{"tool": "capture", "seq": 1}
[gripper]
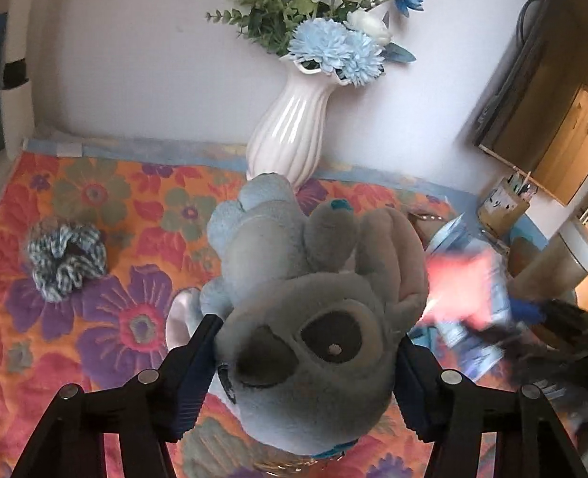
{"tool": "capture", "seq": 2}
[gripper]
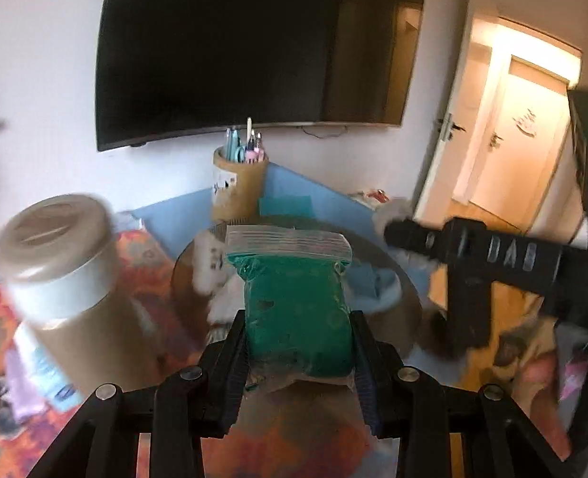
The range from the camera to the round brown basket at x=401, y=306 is 12 in.
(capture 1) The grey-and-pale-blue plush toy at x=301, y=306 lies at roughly 4 in from the camera.
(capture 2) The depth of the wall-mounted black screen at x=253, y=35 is 15 in.
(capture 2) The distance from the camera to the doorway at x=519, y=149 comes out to 103 in.
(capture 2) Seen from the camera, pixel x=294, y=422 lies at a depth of 9 in.
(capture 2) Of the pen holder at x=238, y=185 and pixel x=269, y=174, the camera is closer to the pen holder at x=238, y=185.
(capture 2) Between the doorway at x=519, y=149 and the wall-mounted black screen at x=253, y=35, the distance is 143 in.
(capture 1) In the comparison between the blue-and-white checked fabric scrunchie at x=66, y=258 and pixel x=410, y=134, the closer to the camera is the blue-and-white checked fabric scrunchie at x=66, y=258.
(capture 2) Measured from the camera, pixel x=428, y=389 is 3 in away.
